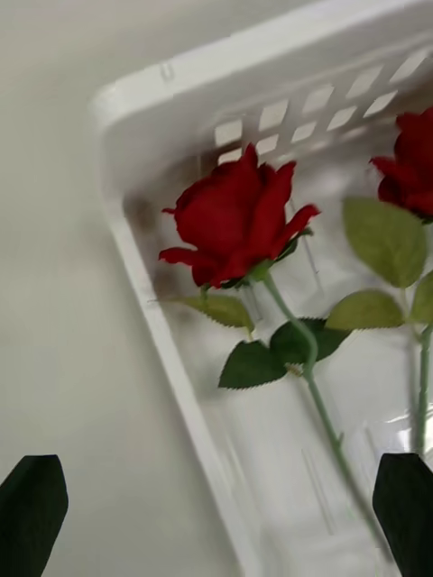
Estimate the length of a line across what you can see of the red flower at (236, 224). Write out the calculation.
True size ≈ 5.4 cm
Opposite edges: (204, 177), (262, 260)
Size in the image = sqrt((262 - 204)^2 + (260 - 177)^2) = 101 px
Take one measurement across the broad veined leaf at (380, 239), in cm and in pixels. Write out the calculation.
True size ≈ 4.0 cm
Opposite edges: (364, 261), (404, 210)
Size in the image = sqrt((404 - 364)^2 + (261 - 210)^2) = 65 px
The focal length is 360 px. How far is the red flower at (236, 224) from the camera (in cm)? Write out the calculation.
Distance = focal length * true size / size in the image = 360 * 5.4 / 101 = 19.2 cm
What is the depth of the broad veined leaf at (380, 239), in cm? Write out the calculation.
Distance = focal length * true size / size in the image = 360 * 4.0 / 65 = 22.2 cm
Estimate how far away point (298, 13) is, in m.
0.139
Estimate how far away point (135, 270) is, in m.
0.226
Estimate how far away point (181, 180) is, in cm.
22.8
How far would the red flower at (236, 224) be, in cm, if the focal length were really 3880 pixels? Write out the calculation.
Distance = focal length * true size / size in the image = 3880 * 5.4 / 101 = 207.4 cm
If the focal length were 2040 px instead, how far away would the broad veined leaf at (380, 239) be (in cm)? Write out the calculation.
Distance = focal length * true size / size in the image = 2040 * 4.0 / 65 = 125.5 cm
